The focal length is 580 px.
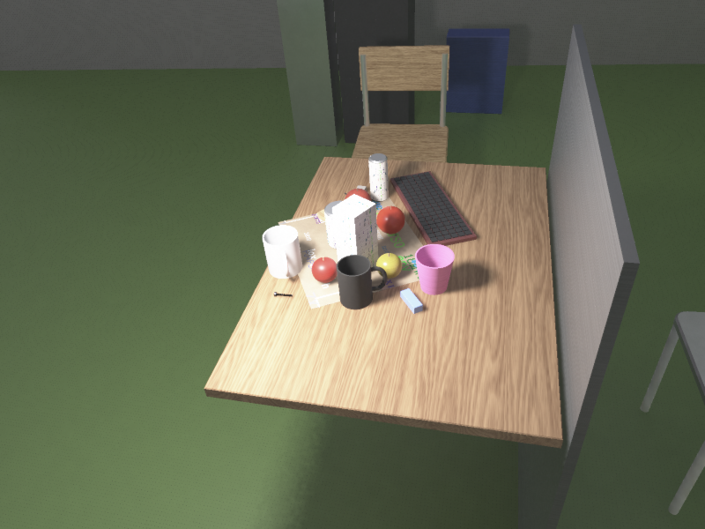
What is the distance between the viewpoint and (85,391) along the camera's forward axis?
90.98 inches

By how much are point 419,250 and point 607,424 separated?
116.1cm

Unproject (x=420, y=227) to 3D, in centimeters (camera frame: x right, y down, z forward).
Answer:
(18.4, -10.1, 156.7)

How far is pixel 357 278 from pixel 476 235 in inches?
15.84

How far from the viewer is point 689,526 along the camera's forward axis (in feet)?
5.715

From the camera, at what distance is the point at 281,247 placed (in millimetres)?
1396

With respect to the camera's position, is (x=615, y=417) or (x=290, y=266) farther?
(x=615, y=417)

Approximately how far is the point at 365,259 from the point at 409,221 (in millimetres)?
321

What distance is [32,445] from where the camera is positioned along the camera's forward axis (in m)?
2.126

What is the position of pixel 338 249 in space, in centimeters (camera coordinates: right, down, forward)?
(-3.4, -3.8, 142.8)

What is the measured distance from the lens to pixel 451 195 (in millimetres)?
1703

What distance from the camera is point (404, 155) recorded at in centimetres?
268.0

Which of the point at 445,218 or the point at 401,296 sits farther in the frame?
the point at 445,218

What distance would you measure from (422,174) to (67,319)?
5.990 feet

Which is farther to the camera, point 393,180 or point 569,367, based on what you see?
point 393,180

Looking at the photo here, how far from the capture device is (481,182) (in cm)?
174.8

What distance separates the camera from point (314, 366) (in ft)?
4.027
